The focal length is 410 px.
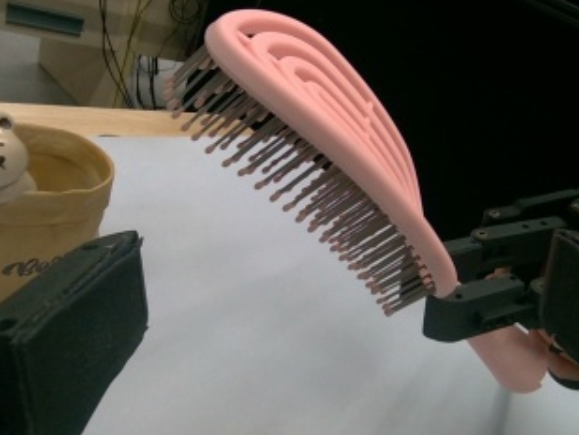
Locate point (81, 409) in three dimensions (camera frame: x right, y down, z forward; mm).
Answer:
(-36, 33, 70)

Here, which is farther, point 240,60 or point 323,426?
point 323,426

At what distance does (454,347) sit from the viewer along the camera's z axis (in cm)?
37.3

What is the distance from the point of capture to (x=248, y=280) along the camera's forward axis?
327mm

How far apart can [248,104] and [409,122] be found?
3.919 ft

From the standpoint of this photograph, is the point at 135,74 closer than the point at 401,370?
No

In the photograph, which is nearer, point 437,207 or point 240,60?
point 240,60

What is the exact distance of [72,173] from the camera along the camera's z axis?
246 mm

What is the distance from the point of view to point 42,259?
8.17 inches

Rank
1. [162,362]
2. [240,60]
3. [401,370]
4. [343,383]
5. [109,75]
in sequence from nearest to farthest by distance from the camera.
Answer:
[240,60] < [162,362] < [343,383] < [401,370] < [109,75]

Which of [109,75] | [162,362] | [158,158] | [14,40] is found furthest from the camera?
[14,40]

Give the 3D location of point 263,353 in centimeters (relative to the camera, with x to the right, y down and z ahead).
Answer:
(-1.7, 9.1, 27.1)

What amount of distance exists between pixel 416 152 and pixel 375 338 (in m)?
0.98

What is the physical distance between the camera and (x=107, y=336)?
0.08m

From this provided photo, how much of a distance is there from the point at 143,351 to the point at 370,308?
8.10 inches

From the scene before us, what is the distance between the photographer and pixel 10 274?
0.20 m

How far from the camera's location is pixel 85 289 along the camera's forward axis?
7.0 cm

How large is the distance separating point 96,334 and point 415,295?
0.10 metres

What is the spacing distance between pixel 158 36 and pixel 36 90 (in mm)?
551

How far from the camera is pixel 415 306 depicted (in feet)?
1.31

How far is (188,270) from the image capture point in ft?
1.00

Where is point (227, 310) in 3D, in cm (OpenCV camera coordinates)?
(-4.4, 6.6, 28.9)

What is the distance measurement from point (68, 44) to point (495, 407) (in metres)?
1.88
